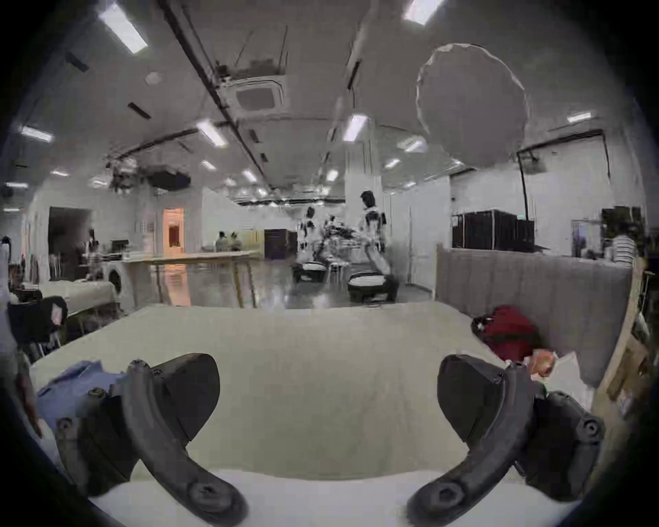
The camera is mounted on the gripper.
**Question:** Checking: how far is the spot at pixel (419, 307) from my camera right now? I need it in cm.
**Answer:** ~103.4 cm

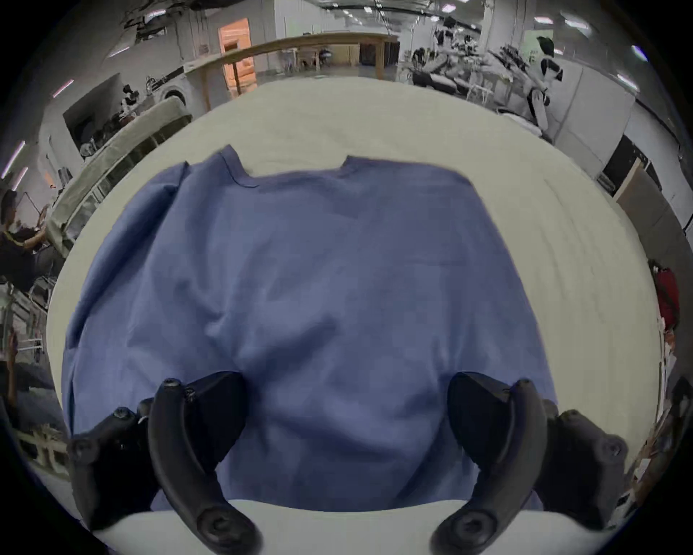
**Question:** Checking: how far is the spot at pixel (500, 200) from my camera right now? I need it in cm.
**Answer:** ~15.8 cm

